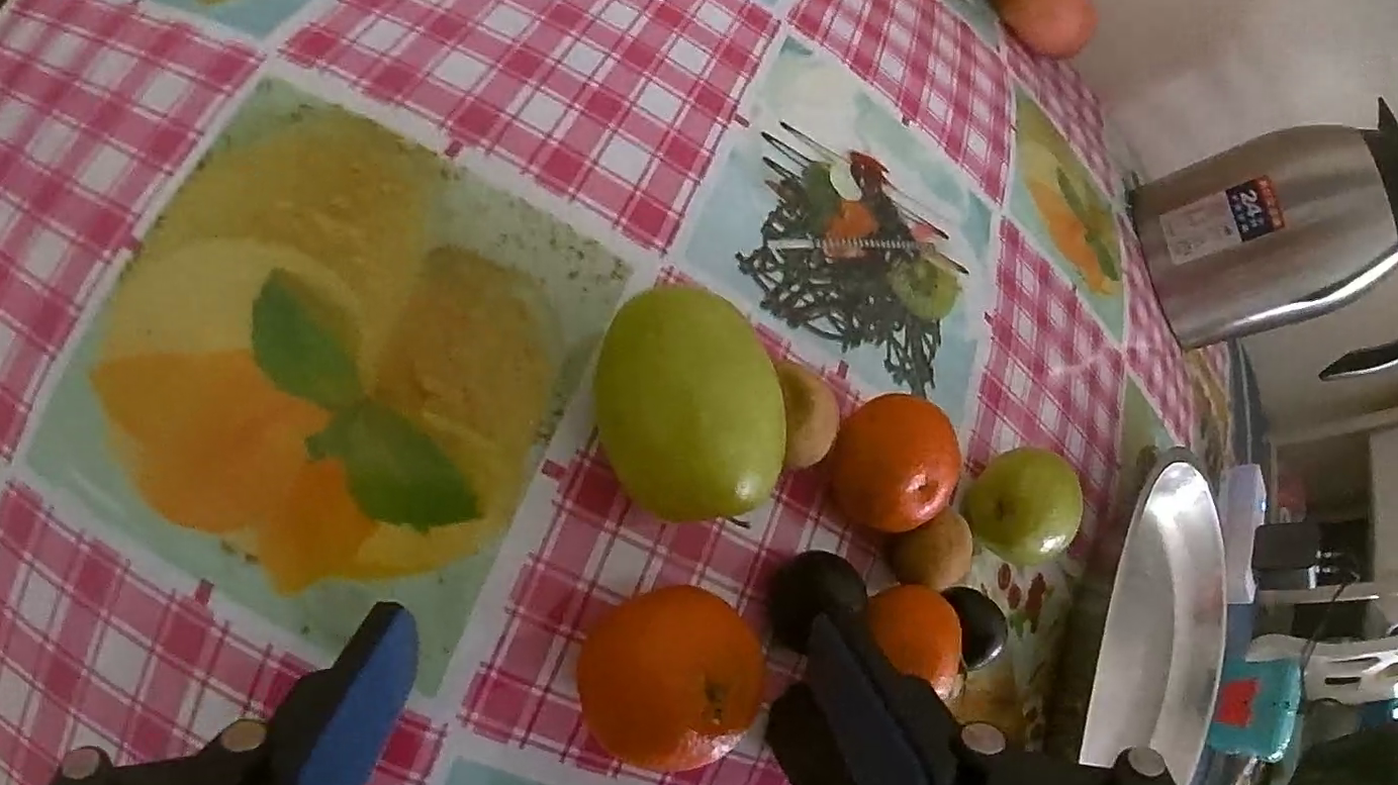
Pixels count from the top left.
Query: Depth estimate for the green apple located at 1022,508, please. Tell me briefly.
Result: 159 millimetres, roughly.
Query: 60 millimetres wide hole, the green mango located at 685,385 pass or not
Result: Yes.
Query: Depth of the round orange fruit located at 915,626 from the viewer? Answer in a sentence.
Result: It's roughly 136 millimetres from the lens.
